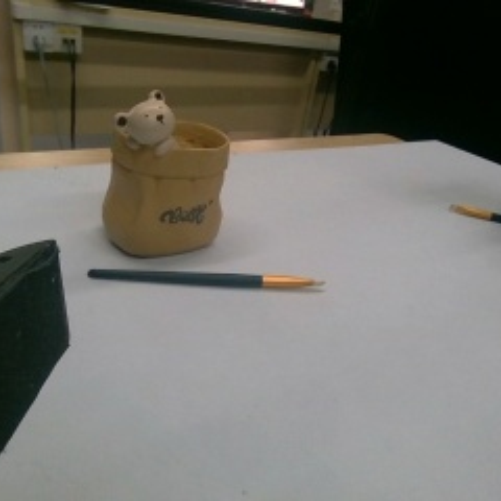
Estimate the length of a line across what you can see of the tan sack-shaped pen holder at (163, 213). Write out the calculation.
Real size ≈ 7.0 cm
Edges: (111, 183), (217, 195)
Size in the image = √((217 − 111)² + (195 − 183)²) = 107 px
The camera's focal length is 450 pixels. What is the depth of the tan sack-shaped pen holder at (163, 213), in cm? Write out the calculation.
Depth = focal length × real size / size in the image = 450 × 7.0 / 107 = 29.4 cm
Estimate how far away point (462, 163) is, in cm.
62.7
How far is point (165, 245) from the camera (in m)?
0.30
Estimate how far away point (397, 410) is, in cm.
22.3
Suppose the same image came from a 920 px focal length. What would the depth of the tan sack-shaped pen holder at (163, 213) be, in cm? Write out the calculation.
Depth = focal length × real size / size in the image = 920 × 7.0 / 107 = 60.2 cm
